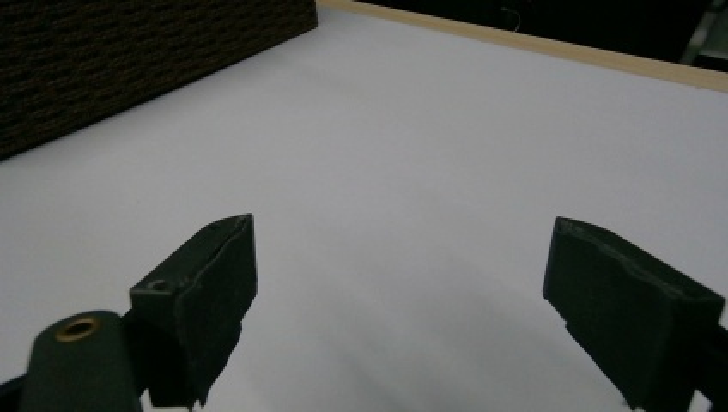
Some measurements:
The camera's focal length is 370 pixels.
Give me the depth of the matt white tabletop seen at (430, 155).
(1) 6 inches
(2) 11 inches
(2) 11 inches
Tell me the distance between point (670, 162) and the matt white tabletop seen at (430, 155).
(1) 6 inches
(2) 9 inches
(1) 6 inches
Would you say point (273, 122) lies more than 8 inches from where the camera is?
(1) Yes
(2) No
(1) Yes
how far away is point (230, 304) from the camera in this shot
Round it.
3 inches
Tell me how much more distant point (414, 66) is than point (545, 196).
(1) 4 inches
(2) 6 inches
(2) 6 inches
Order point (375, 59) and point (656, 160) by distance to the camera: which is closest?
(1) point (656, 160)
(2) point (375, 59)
(1) point (656, 160)
